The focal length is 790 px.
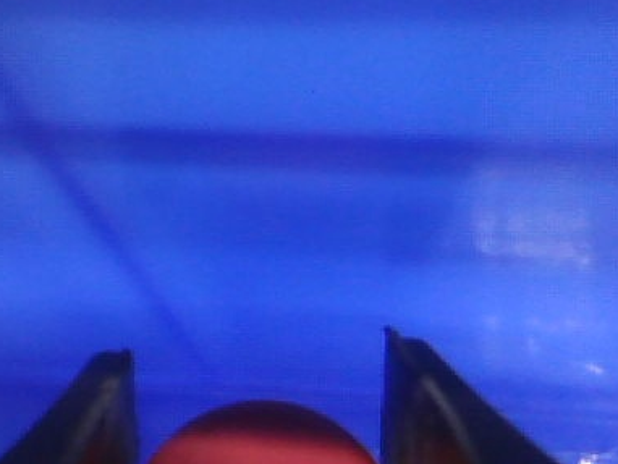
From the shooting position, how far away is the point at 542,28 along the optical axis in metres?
0.060

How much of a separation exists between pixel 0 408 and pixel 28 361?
0.092 ft

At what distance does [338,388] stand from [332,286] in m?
0.061

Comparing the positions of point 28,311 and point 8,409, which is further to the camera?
point 8,409

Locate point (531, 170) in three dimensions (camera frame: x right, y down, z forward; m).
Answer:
(0.022, -0.006, 0.079)

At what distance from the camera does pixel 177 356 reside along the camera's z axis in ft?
0.497

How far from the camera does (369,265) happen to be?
10.4 centimetres

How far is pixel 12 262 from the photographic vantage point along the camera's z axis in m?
0.112

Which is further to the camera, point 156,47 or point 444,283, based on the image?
point 444,283

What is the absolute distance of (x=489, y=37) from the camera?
0.201ft

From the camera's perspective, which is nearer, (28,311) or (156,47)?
(156,47)

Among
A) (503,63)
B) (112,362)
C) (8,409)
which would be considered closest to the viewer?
(503,63)

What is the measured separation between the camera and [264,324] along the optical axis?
0.425 feet

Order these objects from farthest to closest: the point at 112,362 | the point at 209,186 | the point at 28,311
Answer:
the point at 28,311 > the point at 112,362 > the point at 209,186

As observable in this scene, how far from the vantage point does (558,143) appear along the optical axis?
7.4 cm

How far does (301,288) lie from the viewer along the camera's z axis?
11.3cm

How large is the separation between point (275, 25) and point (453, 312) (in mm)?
68

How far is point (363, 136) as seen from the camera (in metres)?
0.074

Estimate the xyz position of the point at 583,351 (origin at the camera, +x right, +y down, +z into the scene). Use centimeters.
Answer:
(4.3, 1.9, 13.0)

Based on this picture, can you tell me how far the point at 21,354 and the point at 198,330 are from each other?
0.049 m

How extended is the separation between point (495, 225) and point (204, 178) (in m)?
0.033

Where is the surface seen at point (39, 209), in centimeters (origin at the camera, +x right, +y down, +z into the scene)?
(-3.3, -0.3, 9.5)

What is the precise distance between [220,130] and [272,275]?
1.50 inches
